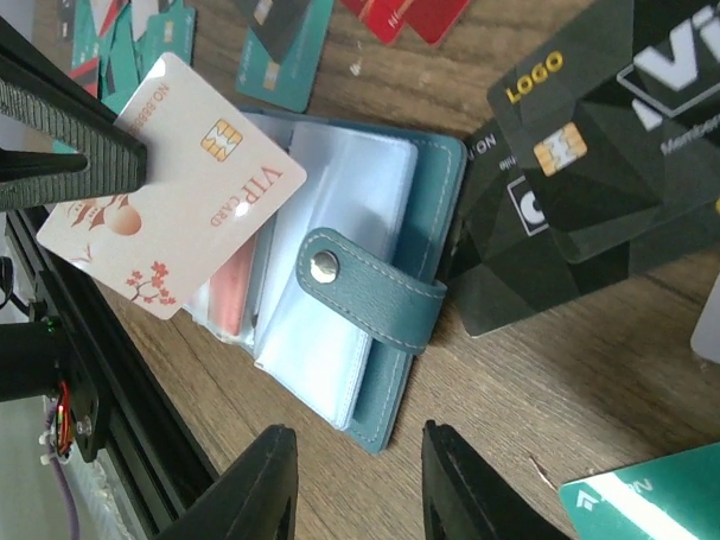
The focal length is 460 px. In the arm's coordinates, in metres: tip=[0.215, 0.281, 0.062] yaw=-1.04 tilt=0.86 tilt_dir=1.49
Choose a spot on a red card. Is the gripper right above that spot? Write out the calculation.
Red card: pixel (431, 18)
Spot straight below the gripper: (482, 407)
Error right in the image ≈ -0.013 m
Error up in the image ≈ 0.116 m
Image right, in the arm's axes = (cos(yaw), sin(yaw)) = (cos(-1.04), sin(-1.04)) = (0.506, -0.862)
Image up, in the arm's axes = (-sin(yaw), cos(yaw)) = (0.862, 0.506)
Move = error right * image right + error up * image up = -0.013 * (0.506, -0.862) + 0.116 * (0.862, 0.506) = (0.093, 0.070) m
Target = tip + move = (0.215, 0.281) + (0.093, 0.070) = (0.308, 0.351) m
Length of the move = sqrt(0.093^2 + 0.070^2) = 0.116 m
Lined up (within 0.02 m)? 0.116 >= 0.02, so no
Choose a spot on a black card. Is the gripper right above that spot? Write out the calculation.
Black card: pixel (616, 115)
Spot straight below the gripper: (482, 407)
Error right in the image ≈ 0.036 m
Error up in the image ≈ 0.074 m
Image right, in the arm's axes = (cos(yaw), sin(yaw)) = (cos(-1.04), sin(-1.04)) = (0.506, -0.862)
Image up, in the arm's axes = (-sin(yaw), cos(yaw)) = (0.862, 0.506)
Move = error right * image right + error up * image up = 0.036 * (0.506, -0.862) + 0.074 * (0.862, 0.506) = (0.082, 0.006) m
Target = tip + move = (0.215, 0.281) + (0.082, 0.006) = (0.297, 0.287) m
Length of the move = sqrt(0.082^2 + 0.006^2) = 0.082 m
Lined up (within 0.02 m)? 0.082 >= 0.02, so no
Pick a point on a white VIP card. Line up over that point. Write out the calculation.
White VIP card: pixel (154, 242)
Spot straight below the gripper: (482, 407)
Error right in the image ≈ -0.094 m
Error up in the image ≈ 0.049 m
Image right, in the arm's axes = (cos(yaw), sin(yaw)) = (cos(-1.04), sin(-1.04)) = (0.506, -0.862)
Image up, in the arm's axes = (-sin(yaw), cos(yaw)) = (0.862, 0.506)
Move = error right * image right + error up * image up = -0.094 * (0.506, -0.862) + 0.049 * (0.862, 0.506) = (-0.005, 0.106) m
Target = tip + move = (0.215, 0.281) + (-0.005, 0.106) = (0.210, 0.387) m
Length of the move = sqrt((-0.005)^2 + 0.106^2) = 0.106 m
Lined up before moving (within 0.02 m)? 0.106 >= 0.02, so no
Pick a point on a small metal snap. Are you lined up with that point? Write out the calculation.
Small metal snap: pixel (325, 267)
Spot straight below the gripper: (482, 407)
Error right in the image ≈ -0.035 m
Error up in the image ≈ 0.040 m
Image right, in the arm's axes = (cos(yaw), sin(yaw)) = (cos(-1.04), sin(-1.04)) = (0.506, -0.862)
Image up, in the arm's axes = (-sin(yaw), cos(yaw)) = (0.862, 0.506)
Move = error right * image right + error up * image up = -0.035 * (0.506, -0.862) + 0.040 * (0.862, 0.506) = (0.017, 0.050) m
Target = tip + move = (0.215, 0.281) + (0.017, 0.050) = (0.232, 0.331) m
Length of the move = sqrt(0.017^2 + 0.050^2) = 0.053 m
Lined up (within 0.02 m)? 0.053 >= 0.02, so no
